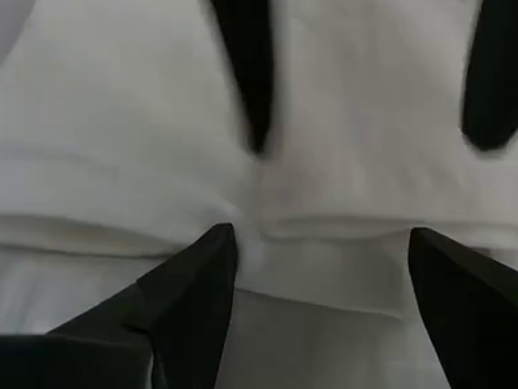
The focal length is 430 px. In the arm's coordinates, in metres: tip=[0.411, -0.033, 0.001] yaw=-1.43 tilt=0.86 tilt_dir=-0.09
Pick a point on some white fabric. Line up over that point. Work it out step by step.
White fabric: at (99, 165)
Spot straight below the gripper: (306, 261)
Error right in the picture ≈ -0.058 m
Error up in the picture ≈ 0.022 m
Picture right, in the arm's axes = (cos(yaw), sin(yaw)) = (cos(-1.43), sin(-1.43)) = (0.140, -0.990)
Picture up, in the arm's axes = (-sin(yaw), cos(yaw)) = (0.990, 0.140)
Move = error right * picture right + error up * picture up = -0.058 * (0.140, -0.990) + 0.022 * (0.990, 0.140) = (0.014, 0.061) m
New position = tip + move = (0.411, -0.033) + (0.014, 0.061) = (0.425, 0.028) m
Distance to move = sqrt(0.014^2 + 0.061^2) = 0.063 m
Lined up before the move (within 0.02 m)? 0.063 >= 0.02, so no
